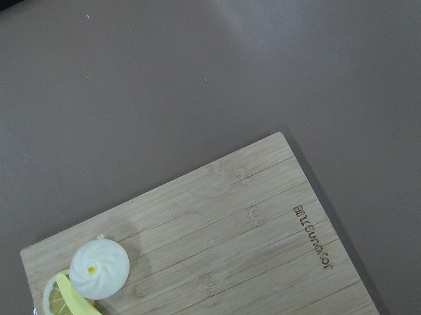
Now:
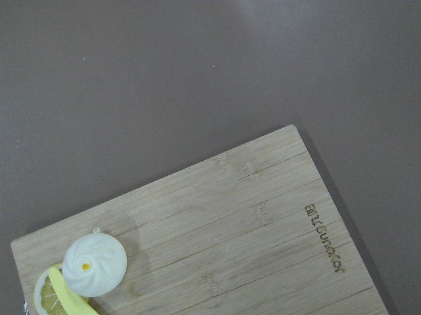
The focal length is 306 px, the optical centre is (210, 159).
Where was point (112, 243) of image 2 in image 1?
[116, 248]
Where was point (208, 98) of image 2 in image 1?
[202, 110]
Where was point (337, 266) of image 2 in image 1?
[325, 262]
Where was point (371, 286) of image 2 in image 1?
[358, 280]
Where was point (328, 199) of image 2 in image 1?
[315, 199]
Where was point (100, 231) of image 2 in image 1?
[104, 237]
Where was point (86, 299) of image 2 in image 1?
[92, 302]
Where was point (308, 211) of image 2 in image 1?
[296, 212]
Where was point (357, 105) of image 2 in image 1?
[339, 113]
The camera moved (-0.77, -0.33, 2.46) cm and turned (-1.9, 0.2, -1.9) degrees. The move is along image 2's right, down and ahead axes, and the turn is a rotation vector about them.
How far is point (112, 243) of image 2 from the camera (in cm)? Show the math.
In image 1: (116, 248)
Lens distortion: small
With the camera's turn undone = (116, 248) rotated by (1.9, -0.2, 1.9) degrees = (113, 234)
Parallax in y = 234 − 243 = -9 px, too small to triangulate
Depth by eye ≈ 29.9 cm
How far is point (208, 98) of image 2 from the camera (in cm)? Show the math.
In image 1: (202, 110)
Lens distortion: small
With the camera's turn undone = (202, 110) rotated by (1.9, -0.2, 1.9) degrees = (203, 99)
Parallax in x = 203 − 208 = -5 px, too small to triangulate
Depth by eye ≈ 35.8 cm
